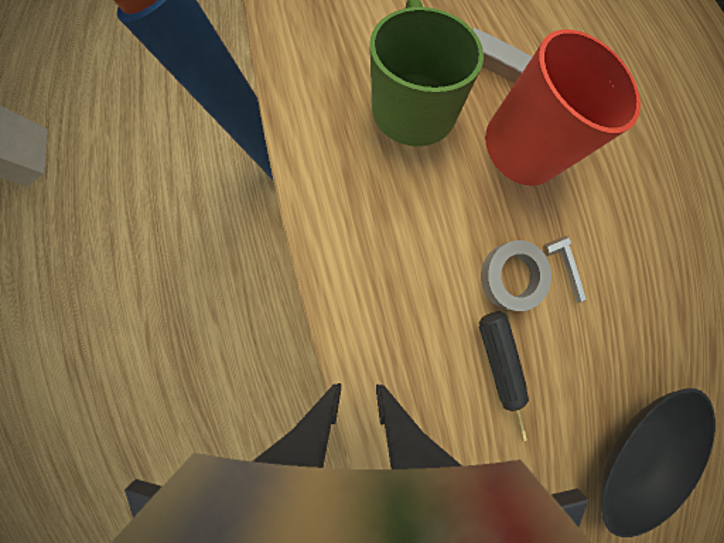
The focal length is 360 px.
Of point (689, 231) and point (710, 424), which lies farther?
point (689, 231)

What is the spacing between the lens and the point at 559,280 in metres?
0.257

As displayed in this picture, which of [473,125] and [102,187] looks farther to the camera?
[102,187]

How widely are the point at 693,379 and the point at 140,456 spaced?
1410 millimetres

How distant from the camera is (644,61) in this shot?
262 millimetres

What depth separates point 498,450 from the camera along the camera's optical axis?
0.828ft

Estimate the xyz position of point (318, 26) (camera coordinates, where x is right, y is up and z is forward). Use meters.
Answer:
(-0.040, 0.229, 0.276)

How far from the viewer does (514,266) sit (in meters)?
0.259

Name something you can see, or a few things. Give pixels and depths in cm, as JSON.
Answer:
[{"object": "mug", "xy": [422, 61], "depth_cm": 24.6}, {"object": "screwdriver", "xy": [505, 364], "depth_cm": 23.4}, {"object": "hex key", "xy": [569, 263], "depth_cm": 24.9}, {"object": "bowl", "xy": [656, 463], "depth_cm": 23.8}, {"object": "block", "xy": [502, 57], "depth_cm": 24.7}]

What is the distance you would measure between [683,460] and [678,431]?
0.034 m

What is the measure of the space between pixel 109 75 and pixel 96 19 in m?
0.487

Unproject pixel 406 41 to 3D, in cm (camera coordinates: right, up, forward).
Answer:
(3.2, 16.7, 22.0)

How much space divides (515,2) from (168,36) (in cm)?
39.3

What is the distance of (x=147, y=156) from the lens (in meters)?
0.986

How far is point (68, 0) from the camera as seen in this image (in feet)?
3.524

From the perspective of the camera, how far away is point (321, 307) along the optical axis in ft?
0.864

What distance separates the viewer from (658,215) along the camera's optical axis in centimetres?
25.5

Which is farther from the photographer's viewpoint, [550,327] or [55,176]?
[55,176]
